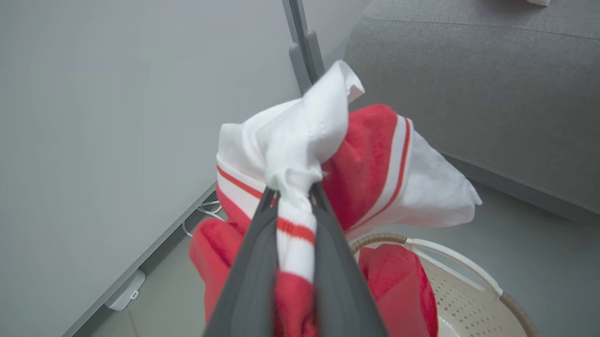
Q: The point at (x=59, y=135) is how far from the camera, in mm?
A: 334 mm.
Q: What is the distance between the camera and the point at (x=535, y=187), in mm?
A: 342 mm.
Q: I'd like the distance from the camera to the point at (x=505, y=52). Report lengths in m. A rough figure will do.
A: 0.27 m.
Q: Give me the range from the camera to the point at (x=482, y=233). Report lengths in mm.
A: 430 mm.
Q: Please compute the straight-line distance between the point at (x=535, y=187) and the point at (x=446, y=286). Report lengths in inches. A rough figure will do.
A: 8 in.
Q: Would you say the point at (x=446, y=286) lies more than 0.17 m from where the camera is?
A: Yes.
